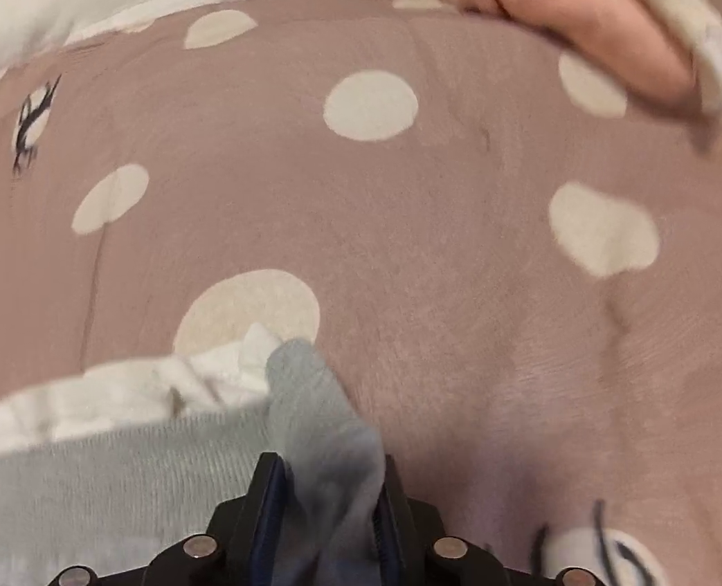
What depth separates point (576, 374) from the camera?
0.172 metres

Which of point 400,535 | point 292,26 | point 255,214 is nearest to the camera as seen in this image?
point 400,535

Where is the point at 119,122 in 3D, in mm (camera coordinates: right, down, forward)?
(-215, -166, 326)

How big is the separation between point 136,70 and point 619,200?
43.4cm

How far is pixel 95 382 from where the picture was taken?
19.8 centimetres

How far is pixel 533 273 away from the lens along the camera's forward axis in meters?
0.211

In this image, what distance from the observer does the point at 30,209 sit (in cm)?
30.3

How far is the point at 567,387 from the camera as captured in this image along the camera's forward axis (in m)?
0.169

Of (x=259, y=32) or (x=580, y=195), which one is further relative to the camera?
(x=259, y=32)

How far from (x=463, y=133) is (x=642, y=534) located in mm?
273

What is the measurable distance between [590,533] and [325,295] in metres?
0.164

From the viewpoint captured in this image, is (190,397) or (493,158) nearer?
(190,397)

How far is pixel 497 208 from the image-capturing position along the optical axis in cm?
24.5

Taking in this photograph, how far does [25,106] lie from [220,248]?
366 millimetres

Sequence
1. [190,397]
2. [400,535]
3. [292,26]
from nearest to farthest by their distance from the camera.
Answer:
[400,535] < [190,397] < [292,26]

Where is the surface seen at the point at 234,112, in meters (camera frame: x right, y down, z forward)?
(-0.100, -0.151, 0.319)

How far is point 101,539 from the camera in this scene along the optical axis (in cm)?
13.8

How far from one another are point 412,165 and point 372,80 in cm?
10.4

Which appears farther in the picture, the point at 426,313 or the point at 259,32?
the point at 259,32

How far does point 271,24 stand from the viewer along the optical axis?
0.362 metres

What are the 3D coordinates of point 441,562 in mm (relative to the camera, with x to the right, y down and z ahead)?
(17, 51, 70)

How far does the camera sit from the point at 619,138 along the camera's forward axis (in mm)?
293

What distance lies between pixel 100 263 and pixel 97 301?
0.118ft
